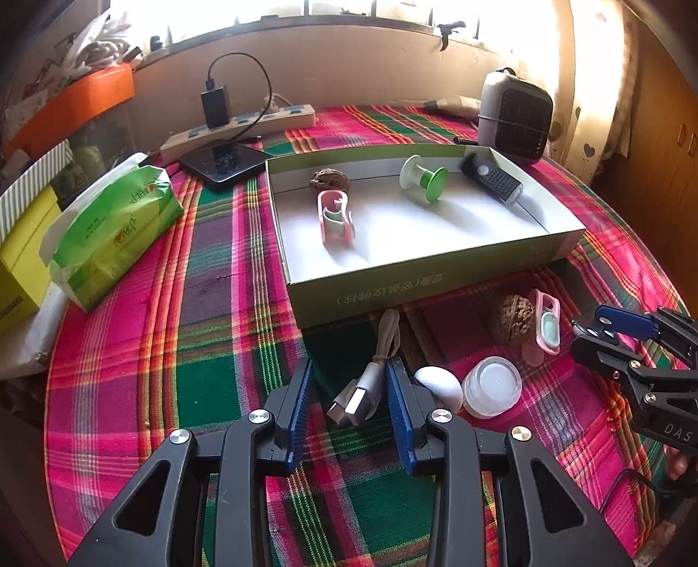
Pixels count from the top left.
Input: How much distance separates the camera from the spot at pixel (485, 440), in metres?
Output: roughly 0.068 metres
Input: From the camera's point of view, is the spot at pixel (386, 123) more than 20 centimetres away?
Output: yes
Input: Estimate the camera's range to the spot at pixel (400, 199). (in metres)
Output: roughly 0.216 metres
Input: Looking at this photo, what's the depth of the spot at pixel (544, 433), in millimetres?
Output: roughly 102 millimetres
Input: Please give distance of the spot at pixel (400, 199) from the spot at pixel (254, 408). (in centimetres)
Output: roughly 19.1 centimetres
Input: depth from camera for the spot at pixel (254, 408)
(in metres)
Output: roughly 0.115 metres
